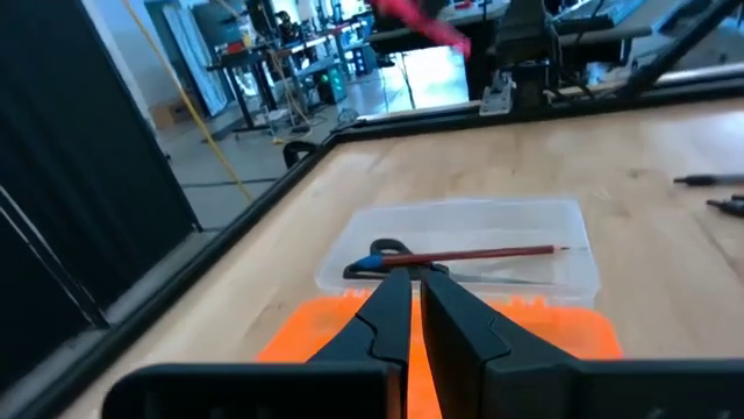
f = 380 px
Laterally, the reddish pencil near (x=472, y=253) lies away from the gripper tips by 8 cm right.
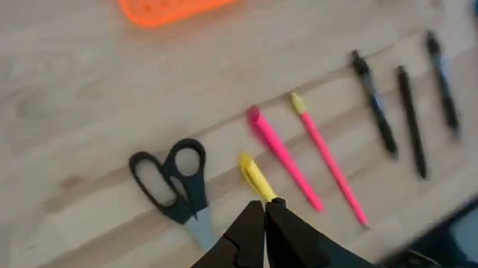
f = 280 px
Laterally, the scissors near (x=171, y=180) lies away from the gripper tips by 7 cm left.
